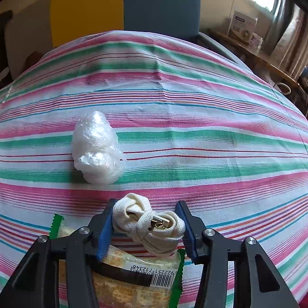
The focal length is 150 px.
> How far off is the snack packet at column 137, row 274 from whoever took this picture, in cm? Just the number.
6.5
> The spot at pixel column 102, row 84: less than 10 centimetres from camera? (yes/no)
No
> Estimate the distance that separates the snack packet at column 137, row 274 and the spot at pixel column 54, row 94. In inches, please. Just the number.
9.8
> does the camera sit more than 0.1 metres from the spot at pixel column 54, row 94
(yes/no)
Yes
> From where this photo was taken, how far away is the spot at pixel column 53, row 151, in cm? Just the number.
13.1
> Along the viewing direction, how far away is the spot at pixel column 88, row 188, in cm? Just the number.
11.7
